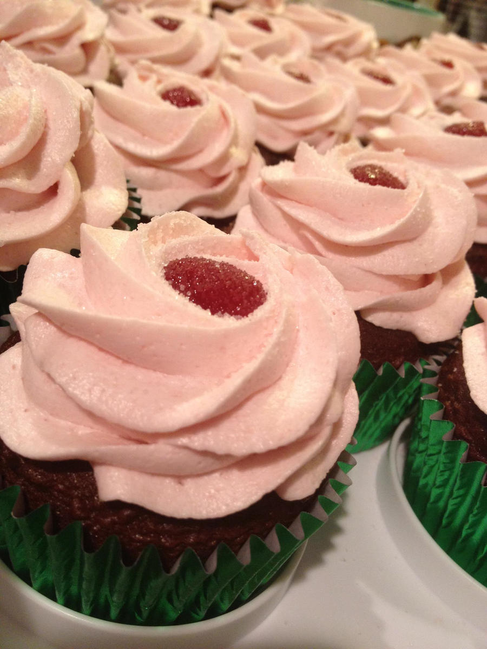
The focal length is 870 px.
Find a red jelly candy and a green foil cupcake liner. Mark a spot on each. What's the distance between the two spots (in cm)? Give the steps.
Red jelly candy: at (215, 285), depth ≈ 18.3 cm
Green foil cupcake liner: at (384, 399), depth ≈ 23.9 cm
Gap in the image plane ≈ 5.3 cm
Depth gap = 23.9 - 18.3 = 5.6 cm
Distance = √(gap in the image plane² + depth gap²) = √(5.3² + 5.6²) = 7.7 cm
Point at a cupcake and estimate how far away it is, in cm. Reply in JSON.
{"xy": [377, 258], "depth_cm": 23.1}
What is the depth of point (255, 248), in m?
0.194
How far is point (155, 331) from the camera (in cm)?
17.4
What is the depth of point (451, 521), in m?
0.219
